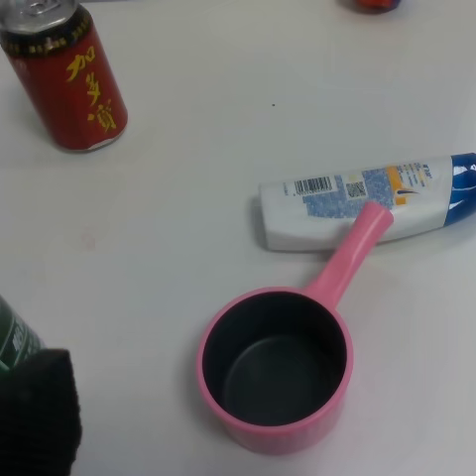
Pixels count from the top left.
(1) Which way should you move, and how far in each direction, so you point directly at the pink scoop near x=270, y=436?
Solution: Left 0.9 inches, down 5.6 inches
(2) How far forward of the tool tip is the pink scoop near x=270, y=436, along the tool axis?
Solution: 6.0 inches
